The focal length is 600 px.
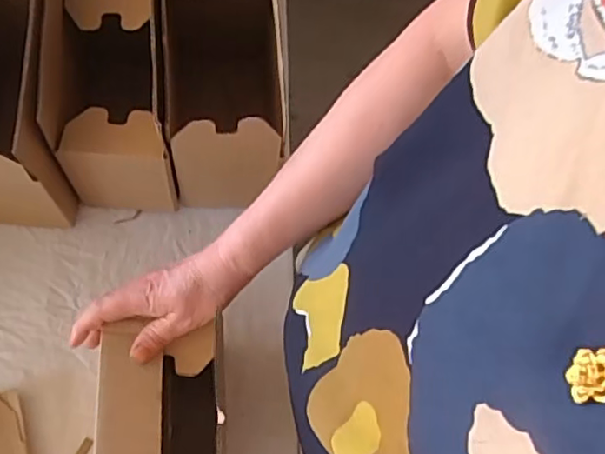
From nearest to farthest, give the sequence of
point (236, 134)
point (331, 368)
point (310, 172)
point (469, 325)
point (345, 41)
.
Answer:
1. point (469, 325)
2. point (331, 368)
3. point (310, 172)
4. point (236, 134)
5. point (345, 41)

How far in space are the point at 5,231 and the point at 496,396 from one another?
1.867ft

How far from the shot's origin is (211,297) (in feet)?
1.538

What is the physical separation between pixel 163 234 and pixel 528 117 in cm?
48.2

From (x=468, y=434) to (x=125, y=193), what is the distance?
47.2cm

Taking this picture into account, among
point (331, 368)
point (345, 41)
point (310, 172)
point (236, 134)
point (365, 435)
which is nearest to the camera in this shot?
point (365, 435)

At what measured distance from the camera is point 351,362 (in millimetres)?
349

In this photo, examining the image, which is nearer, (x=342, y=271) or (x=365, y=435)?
(x=365, y=435)

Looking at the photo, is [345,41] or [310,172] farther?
[345,41]

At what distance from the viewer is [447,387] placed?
0.265 meters

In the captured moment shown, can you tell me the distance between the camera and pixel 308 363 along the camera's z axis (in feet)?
1.263

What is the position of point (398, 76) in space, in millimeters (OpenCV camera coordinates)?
(58, -95, 403)

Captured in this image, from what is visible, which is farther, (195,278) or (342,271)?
(195,278)

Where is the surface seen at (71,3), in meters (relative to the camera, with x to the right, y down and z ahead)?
(-0.234, -0.225, 0.591)

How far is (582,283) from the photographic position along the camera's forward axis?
0.205 metres

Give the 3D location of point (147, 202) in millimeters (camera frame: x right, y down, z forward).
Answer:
(-173, -28, 645)

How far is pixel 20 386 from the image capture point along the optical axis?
0.563 meters

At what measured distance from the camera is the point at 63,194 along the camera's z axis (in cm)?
56.3

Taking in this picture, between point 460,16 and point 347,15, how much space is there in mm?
1349

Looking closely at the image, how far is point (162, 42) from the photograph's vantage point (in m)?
0.528

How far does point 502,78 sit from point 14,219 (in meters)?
0.531

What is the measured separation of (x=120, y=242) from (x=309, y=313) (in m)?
0.334

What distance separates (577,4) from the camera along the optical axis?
0.800ft
